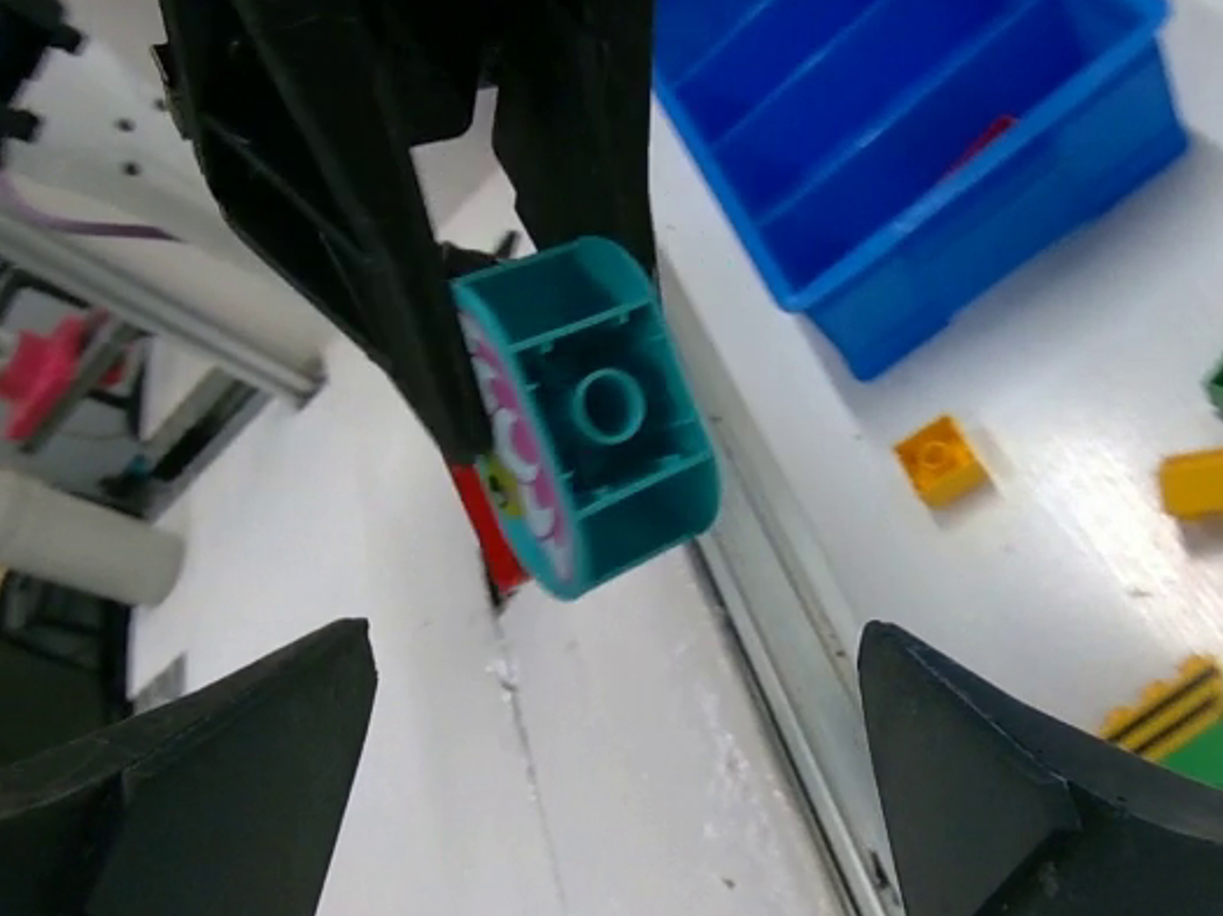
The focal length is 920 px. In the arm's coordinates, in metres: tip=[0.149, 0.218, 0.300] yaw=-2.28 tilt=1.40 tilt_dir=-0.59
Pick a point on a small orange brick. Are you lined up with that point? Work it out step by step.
Small orange brick: pixel (937, 458)
Going straight down, the gripper lands at: (1062, 851)
Offset right in the picture ≈ -0.018 m
Offset up in the picture ≈ 0.178 m
Picture right, in the arm's axes = (cos(yaw), sin(yaw)) = (cos(-2.28), sin(-2.28)) = (-0.651, -0.759)
Picture up, in the arm's axes = (-sin(yaw), cos(yaw)) = (0.759, -0.651)
Move = offset right × picture right + offset up × picture up = -0.018 × (-0.651, -0.759) + 0.178 × (0.759, -0.651) = (0.147, -0.102) m
Target = tip + move = (0.149, 0.218) + (0.147, -0.102) = (0.296, 0.116) m
Distance to move = √(0.147² + (-0.102)²) = 0.179 m
Lined up (within 0.02 m)? 0.179 ≥ 0.02, so no
